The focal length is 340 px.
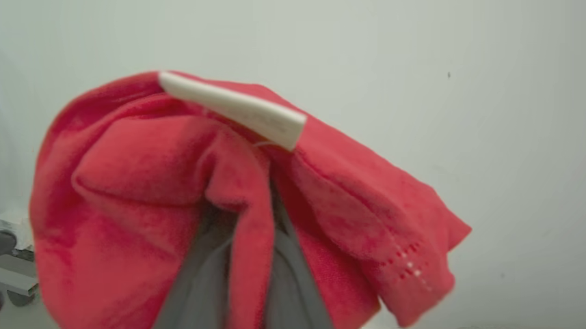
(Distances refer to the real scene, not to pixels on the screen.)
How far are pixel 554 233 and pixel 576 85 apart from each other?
235mm

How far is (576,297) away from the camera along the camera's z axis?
23.59 inches

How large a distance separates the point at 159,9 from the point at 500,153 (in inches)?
25.85

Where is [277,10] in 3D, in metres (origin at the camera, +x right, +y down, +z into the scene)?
(-0.027, -0.267, 0.572)

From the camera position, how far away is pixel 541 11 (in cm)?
49.0

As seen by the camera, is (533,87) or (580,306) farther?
(580,306)

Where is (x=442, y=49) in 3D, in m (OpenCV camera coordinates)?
(0.225, -0.177, 0.534)

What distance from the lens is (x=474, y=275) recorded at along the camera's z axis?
631 millimetres

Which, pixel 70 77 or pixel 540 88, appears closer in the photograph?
pixel 540 88

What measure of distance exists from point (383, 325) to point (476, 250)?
231 millimetres

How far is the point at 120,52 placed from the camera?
671 millimetres

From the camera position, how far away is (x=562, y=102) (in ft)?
1.700

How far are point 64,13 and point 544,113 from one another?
92.8 cm

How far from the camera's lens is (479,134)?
558 mm

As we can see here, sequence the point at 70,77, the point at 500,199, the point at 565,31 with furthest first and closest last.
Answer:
the point at 70,77
the point at 500,199
the point at 565,31

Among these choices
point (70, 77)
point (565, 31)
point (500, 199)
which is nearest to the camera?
point (565, 31)

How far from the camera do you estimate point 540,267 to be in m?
0.598

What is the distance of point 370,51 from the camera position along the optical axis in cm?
55.8

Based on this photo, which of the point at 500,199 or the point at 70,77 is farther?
the point at 70,77

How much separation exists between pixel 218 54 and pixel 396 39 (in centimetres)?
31.5

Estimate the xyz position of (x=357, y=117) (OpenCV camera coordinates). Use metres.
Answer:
(0.110, -0.082, 0.595)

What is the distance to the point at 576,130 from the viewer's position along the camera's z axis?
52.5cm

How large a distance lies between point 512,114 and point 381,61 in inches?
8.29
